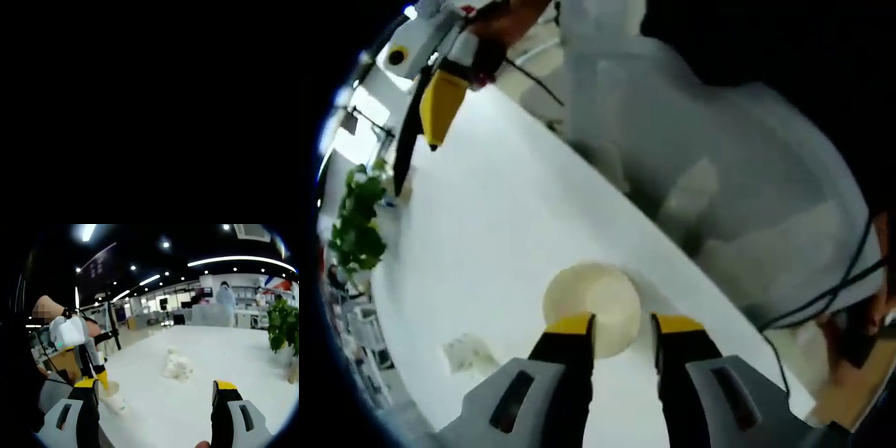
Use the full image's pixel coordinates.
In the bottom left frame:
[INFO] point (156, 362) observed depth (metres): 0.51
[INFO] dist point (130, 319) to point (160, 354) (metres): 4.82
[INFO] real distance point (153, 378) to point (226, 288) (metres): 2.42
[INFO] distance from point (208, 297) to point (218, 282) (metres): 2.17
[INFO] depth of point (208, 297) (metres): 2.59
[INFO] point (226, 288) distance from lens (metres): 1.61
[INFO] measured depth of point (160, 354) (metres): 0.58
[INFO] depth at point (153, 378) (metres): 0.38
